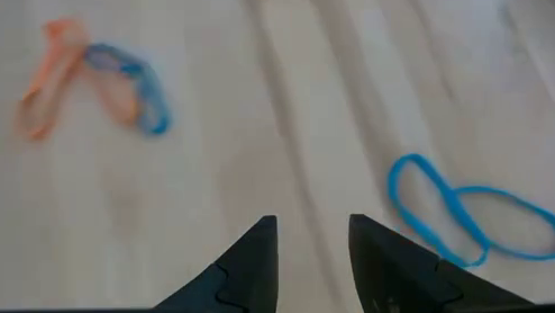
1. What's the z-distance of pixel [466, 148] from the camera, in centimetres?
23.7 centimetres.
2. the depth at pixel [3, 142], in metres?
0.218 metres.
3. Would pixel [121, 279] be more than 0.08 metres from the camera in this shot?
Yes.
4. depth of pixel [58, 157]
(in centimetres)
21.8 centimetres.
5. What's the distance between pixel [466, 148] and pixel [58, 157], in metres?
0.257 metres.
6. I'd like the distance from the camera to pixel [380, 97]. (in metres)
0.243 metres.
